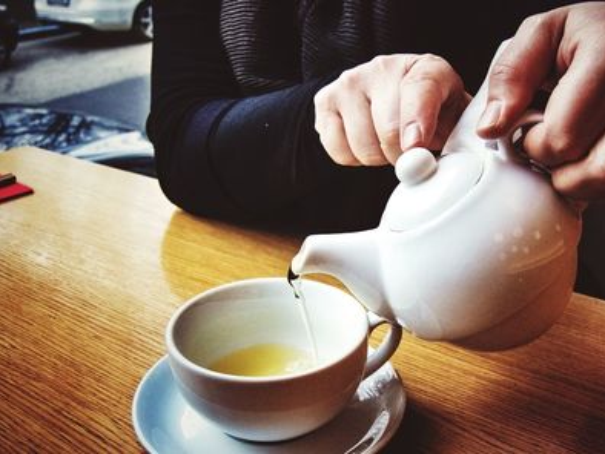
Operator: 10 cm wide hole, the white teapot located at (461, 244) pass or not
Format: JSON
Robot: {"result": false}
Operator: Give an estimate of the overall length of the teapot lid located at (429, 186). Measure in cm. Format: JSON
Robot: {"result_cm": 6.1}
Operator: camera to the white teapot located at (461, 244) distance pls
Measure in cm. Format: JSON
Robot: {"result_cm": 42.7}
Operator: The white teapot located at (461, 244) to the teapot lid located at (429, 186), how far? Measure in cm. Format: JSON
Robot: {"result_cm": 3.9}
